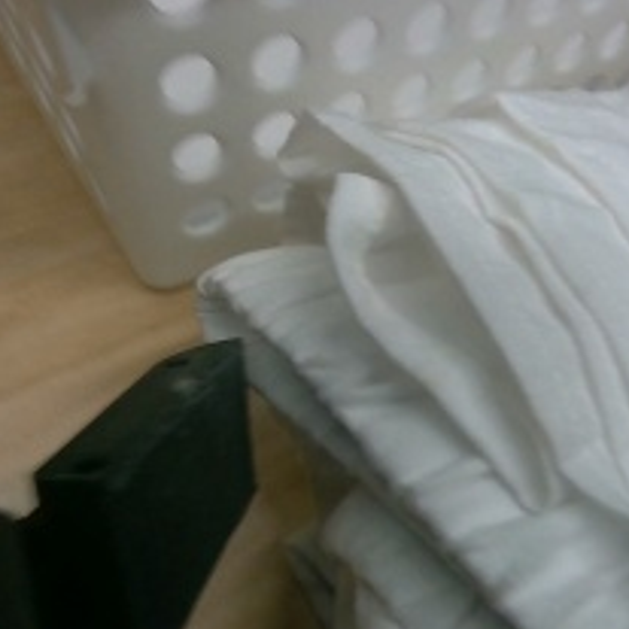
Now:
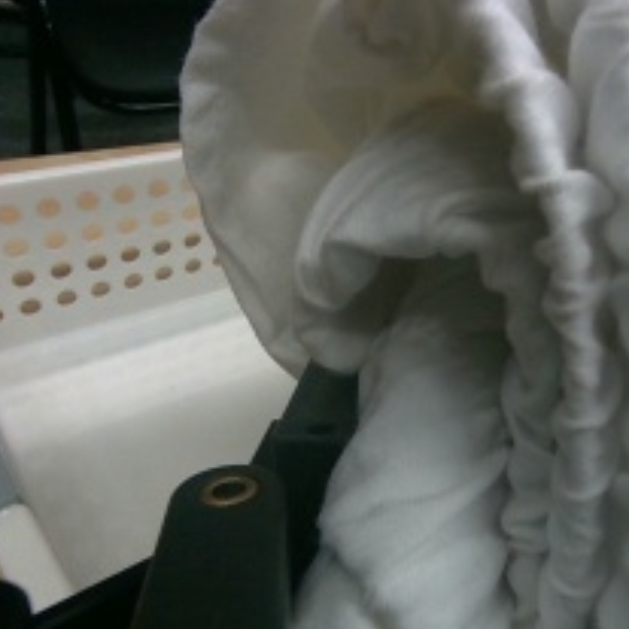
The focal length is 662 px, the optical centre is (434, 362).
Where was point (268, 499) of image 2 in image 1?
on the gripper
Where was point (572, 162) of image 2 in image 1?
moved
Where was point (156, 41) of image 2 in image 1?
out of view
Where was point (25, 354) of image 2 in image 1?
out of view
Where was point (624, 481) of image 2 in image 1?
moved
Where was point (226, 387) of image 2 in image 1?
out of view
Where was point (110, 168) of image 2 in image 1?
out of view
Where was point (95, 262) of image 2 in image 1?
out of view
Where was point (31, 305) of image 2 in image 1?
out of view
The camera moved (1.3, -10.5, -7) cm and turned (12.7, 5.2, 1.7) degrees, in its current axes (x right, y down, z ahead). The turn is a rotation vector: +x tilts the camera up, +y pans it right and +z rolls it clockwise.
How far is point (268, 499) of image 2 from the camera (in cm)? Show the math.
In image 1: it moves with the camera, so can't triangulate
Estimated depth ≈ 6.9 cm
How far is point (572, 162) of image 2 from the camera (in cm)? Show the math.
In image 1: it moved, so can't triangulate
Estimated depth ≈ 5.7 cm
